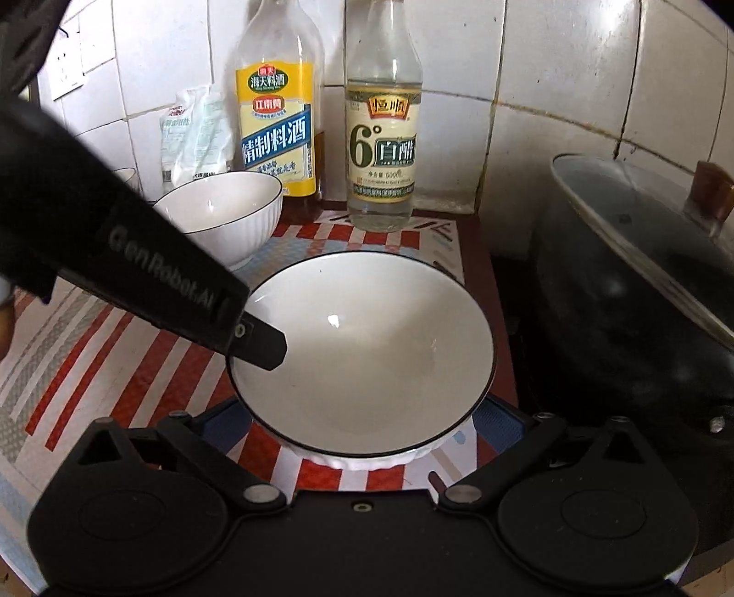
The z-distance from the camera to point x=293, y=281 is 161 millimetres.
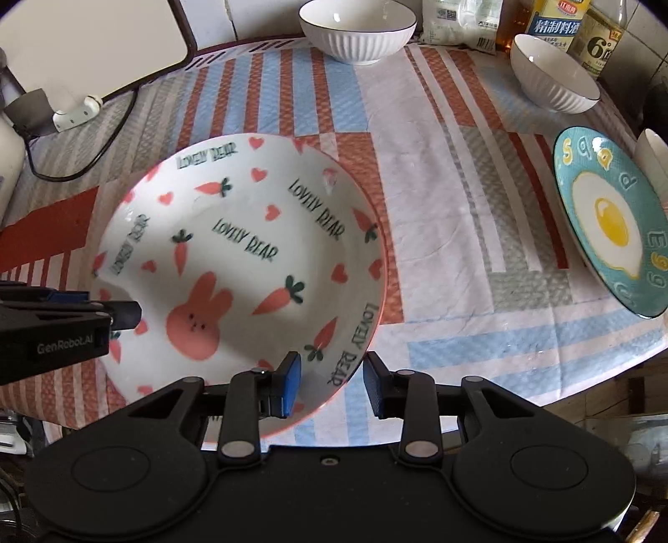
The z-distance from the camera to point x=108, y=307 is 150 millimetres.
